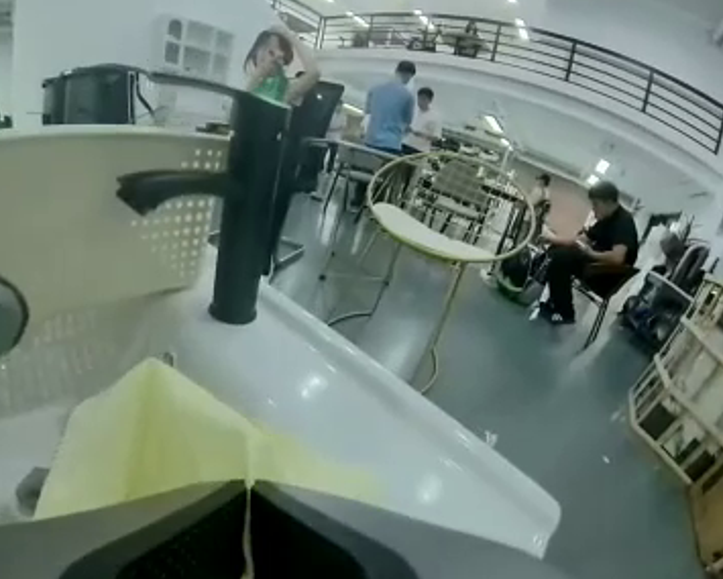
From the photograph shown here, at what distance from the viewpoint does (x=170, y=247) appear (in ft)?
0.744

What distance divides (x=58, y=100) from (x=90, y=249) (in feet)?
10.016

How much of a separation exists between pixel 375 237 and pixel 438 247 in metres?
1.781

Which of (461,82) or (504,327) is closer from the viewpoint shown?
(504,327)

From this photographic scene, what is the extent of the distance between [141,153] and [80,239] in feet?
0.248

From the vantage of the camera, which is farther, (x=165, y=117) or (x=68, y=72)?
(x=165, y=117)

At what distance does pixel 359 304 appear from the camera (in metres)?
1.481

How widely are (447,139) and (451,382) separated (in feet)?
17.115

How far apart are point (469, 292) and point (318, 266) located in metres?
1.077

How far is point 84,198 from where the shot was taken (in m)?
0.146

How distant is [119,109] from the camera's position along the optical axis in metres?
1.719

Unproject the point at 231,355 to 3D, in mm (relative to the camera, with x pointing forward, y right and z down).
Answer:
(220, -100, 51)

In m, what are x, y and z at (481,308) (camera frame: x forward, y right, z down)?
(2.003, 0.756, 0.109)

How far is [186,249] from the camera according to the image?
244 millimetres

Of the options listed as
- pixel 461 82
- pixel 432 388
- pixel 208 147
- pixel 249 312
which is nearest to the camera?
pixel 208 147

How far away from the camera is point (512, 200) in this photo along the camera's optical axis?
9.501 ft

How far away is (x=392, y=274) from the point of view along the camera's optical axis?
1.784 metres

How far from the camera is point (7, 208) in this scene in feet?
0.338

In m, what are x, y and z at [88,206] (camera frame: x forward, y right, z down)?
(0.151, -0.175, -0.064)

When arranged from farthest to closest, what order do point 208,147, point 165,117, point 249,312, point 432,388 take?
point 165,117 → point 432,388 → point 249,312 → point 208,147

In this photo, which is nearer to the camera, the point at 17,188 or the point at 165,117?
the point at 17,188

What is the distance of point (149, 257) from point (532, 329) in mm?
2281

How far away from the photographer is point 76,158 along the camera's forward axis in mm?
131
